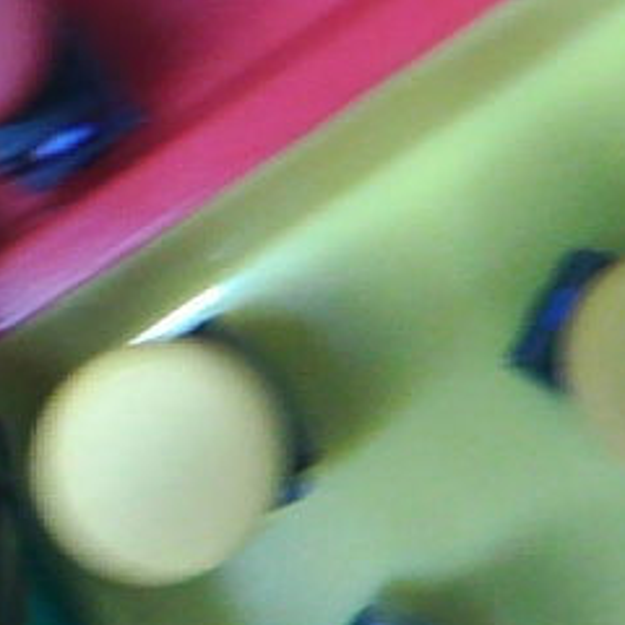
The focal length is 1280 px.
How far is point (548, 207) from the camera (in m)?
0.284
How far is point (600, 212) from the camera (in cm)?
28.4
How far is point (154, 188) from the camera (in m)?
0.254
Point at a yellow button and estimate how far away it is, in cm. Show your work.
Location: (157, 459)
Opposite edges: (131, 347), (188, 576)
Span in the image = √((188 - 131)² + (576 - 347)²) = 236 px
True span ≈ 3.7 cm
Depth = focal length × true span / span in the image = 1280 × 3.7 / 236 = 20.1 cm
